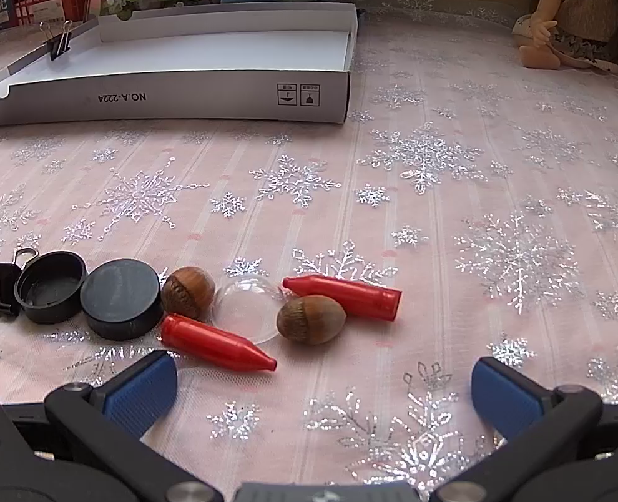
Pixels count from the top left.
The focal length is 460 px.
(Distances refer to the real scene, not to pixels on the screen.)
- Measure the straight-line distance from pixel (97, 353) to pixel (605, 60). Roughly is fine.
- ~55 centimetres
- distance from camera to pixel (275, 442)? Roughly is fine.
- ~14 centimetres
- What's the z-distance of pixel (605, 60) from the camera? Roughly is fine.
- ~42 centimetres
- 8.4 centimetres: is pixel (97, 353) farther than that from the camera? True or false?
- True
